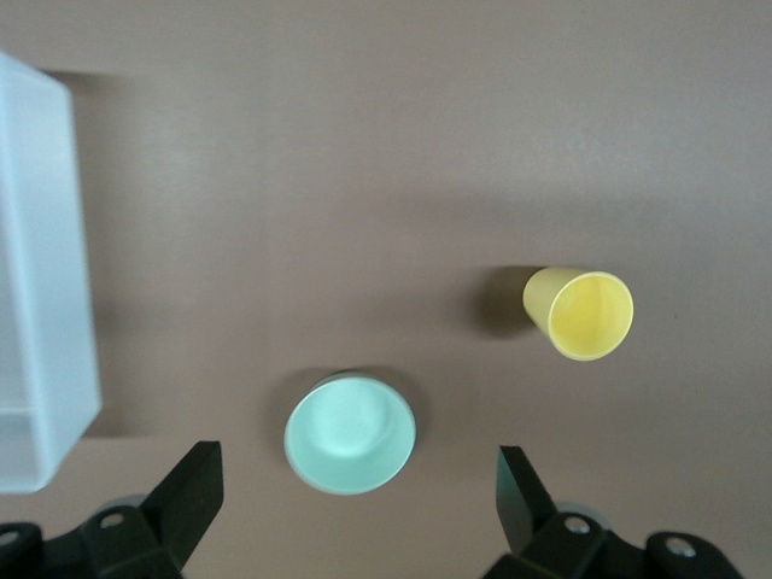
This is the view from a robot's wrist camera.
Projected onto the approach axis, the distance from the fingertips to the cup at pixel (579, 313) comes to 280 millimeters.
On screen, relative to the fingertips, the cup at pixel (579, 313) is higher.
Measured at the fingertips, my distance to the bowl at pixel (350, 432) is 321 millimeters.
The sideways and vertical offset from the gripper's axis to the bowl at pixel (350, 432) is 30 millimeters left and 104 millimeters down.
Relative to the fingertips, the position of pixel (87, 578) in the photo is lower.
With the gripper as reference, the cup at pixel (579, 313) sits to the right.
